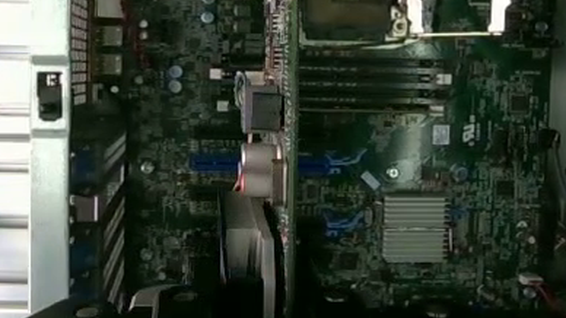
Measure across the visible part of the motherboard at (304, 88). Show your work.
Physical size ≈ 29.5 cm
Edges: (108, 88), (547, 88)
Apparent size = 547 - 108 = 439 px
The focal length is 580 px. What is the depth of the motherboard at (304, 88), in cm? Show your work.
Distance = focal length · physical size / apparent size = 580 · 29.5 / 439 = 39.0 cm
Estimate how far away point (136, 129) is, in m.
0.38
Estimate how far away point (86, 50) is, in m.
0.34
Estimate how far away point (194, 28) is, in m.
0.38
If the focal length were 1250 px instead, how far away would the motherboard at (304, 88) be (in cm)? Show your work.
Distance = focal length · physical size / apparent size = 1250 · 29.5 / 439 = 84.0 cm
